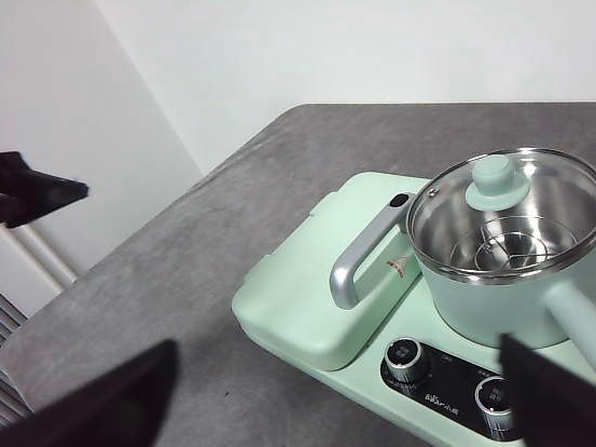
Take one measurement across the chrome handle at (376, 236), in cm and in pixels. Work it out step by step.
True size ≈ 13.0 cm
Opposite edges: (334, 300), (406, 193)
Size in the image = √((406 - 334)² + (300 - 193)²) = 129 px
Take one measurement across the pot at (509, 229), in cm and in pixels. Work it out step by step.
True size ≈ 17.5 cm
Opposite edges: (488, 345), (549, 150)
Size in the image = √((549 - 488)² + (345 - 150)²) = 204 px
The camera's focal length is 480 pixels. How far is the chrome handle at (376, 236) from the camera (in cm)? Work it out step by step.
Distance from the camera = focal length · true size / size in the image = 480 · 13.0 / 129 = 48.4 cm
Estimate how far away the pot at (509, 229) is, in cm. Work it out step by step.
Distance from the camera = focal length · true size / size in the image = 480 · 17.5 / 204 = 41.2 cm
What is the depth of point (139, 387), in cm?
10.2
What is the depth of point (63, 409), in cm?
8.6
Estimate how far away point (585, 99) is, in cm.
73.0
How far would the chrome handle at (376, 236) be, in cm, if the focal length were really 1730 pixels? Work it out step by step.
Distance from the camera = focal length · true size / size in the image = 1730 · 13.0 / 129 = 174.3 cm
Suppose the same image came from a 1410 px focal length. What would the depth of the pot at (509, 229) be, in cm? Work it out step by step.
Distance from the camera = focal length · true size / size in the image = 1410 · 17.5 / 204 = 121.0 cm
